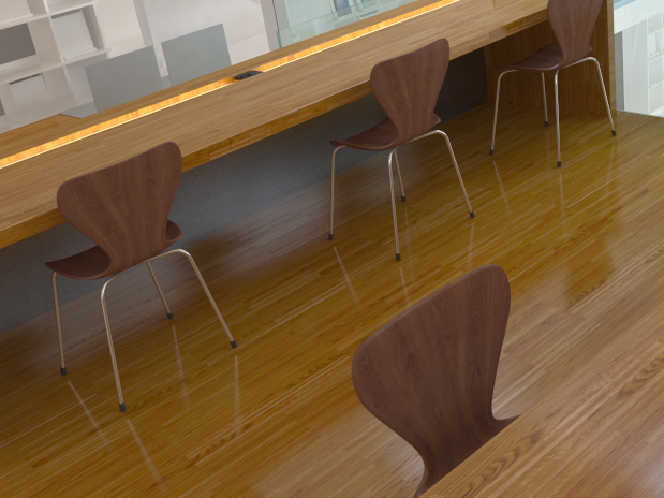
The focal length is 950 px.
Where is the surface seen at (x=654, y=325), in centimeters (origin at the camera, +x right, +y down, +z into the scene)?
(54, 13, 157)

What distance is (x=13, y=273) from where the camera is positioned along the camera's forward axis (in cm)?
336

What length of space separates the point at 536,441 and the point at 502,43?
362cm

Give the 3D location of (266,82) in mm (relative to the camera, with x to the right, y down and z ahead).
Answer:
(-236, -604, 3499)

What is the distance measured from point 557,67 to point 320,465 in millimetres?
2162

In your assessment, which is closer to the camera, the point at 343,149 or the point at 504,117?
the point at 343,149

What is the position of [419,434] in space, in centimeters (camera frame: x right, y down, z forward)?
(15, 32, 160)

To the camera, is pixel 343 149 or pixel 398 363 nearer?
pixel 398 363

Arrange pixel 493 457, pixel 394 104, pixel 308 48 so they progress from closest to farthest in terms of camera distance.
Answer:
pixel 493 457 → pixel 394 104 → pixel 308 48

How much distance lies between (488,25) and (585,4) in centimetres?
41

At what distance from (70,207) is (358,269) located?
1.14 meters

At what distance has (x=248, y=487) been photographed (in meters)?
2.34

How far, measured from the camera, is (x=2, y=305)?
3.36m

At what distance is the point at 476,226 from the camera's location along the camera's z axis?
11.5 ft

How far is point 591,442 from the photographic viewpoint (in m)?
1.32

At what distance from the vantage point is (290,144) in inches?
160

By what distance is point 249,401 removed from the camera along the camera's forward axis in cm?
270

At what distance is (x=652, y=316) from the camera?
1602 mm

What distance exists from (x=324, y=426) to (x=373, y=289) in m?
0.77

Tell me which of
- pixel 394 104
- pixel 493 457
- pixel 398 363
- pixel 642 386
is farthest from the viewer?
pixel 394 104

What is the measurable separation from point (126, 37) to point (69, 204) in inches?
368

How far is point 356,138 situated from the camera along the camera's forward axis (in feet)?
11.4
